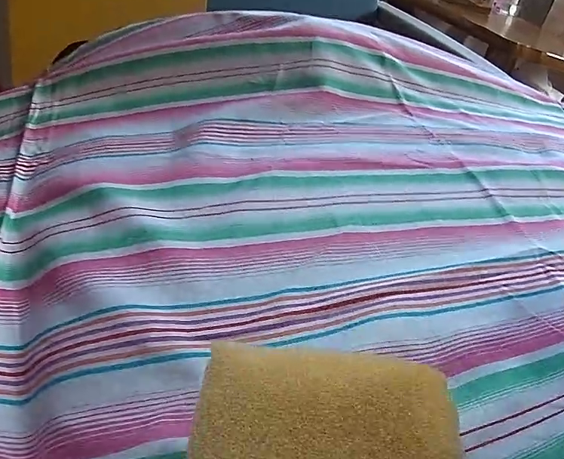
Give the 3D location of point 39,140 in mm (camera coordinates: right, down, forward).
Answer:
(-196, -83, 341)

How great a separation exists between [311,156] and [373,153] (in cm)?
5.7

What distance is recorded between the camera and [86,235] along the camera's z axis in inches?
9.99

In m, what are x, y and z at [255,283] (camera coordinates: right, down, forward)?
(-0.014, 0.028, 0.242)

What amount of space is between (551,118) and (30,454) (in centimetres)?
67.7

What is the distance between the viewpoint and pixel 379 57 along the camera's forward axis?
47.6 cm

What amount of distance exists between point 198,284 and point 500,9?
1.385 m

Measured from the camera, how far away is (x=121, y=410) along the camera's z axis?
17.4 centimetres

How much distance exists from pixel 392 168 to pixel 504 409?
0.703ft

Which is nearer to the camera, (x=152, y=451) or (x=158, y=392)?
(x=152, y=451)

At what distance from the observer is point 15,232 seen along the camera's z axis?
257 millimetres

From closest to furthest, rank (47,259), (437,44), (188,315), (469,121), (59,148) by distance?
(188,315), (47,259), (59,148), (469,121), (437,44)

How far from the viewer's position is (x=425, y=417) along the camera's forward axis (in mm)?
100

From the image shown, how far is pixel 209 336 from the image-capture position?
211 millimetres

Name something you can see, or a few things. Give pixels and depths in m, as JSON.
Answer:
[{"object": "wooden side table", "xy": [513, 37], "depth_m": 0.920}, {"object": "striped tablecloth", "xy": [332, 214], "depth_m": 0.300}]

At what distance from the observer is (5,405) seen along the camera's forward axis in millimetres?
175

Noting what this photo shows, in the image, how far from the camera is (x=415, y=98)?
1.556 feet

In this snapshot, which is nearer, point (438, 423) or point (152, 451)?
point (438, 423)
